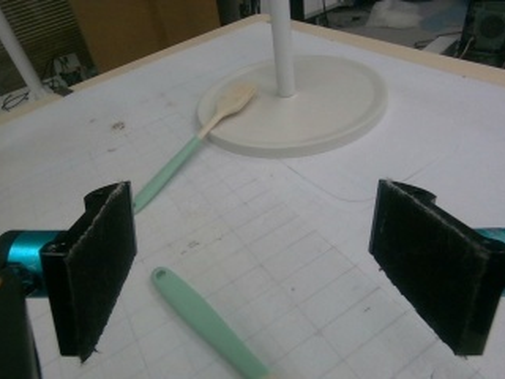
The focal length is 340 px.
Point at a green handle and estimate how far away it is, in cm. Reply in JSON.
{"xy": [182, 296], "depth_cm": 22.5}
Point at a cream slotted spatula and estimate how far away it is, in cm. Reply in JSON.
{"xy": [239, 92], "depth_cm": 38.4}
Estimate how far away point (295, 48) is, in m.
0.512
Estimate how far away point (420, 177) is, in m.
0.268
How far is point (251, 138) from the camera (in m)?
0.338
